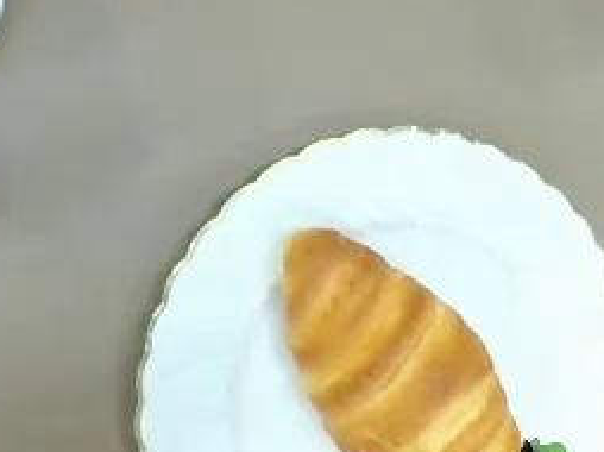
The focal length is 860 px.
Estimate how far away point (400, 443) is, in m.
0.313
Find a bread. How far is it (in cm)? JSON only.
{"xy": [400, 381], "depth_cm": 31.0}
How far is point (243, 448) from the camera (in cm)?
33.7
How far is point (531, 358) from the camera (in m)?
0.358
